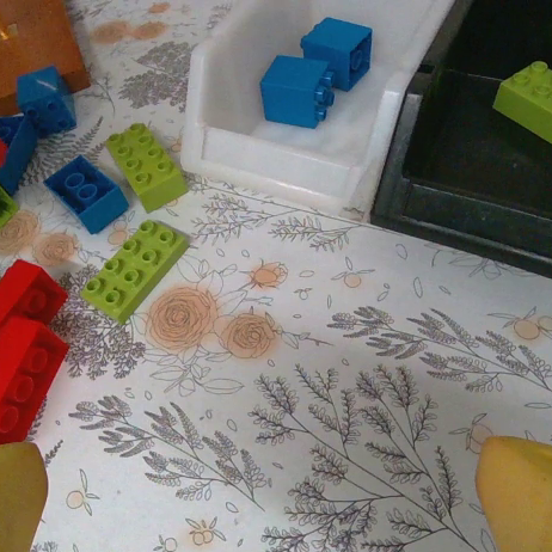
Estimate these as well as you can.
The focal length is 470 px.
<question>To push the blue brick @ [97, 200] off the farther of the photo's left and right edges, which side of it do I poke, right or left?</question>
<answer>left</answer>
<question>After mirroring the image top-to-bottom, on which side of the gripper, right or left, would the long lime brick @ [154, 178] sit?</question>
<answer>left</answer>
